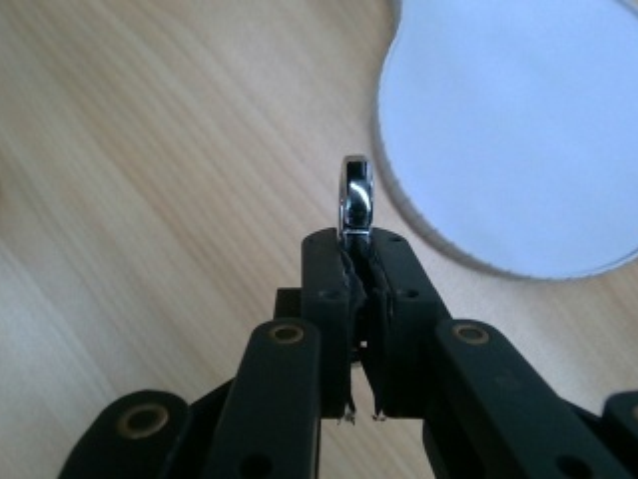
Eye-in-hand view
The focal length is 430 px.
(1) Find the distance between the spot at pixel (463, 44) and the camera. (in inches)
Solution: Roughly 9.0 in.
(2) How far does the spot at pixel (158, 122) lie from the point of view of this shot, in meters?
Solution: It's 0.224 m away.
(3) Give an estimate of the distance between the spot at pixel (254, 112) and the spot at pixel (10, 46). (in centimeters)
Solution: About 13.5 cm, straight-line.
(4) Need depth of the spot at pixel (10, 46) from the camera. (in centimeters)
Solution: Its depth is about 22.7 cm.
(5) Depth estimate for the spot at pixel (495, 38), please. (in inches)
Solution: That's 9.0 in.
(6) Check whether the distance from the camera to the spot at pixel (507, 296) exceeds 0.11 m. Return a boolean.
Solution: True
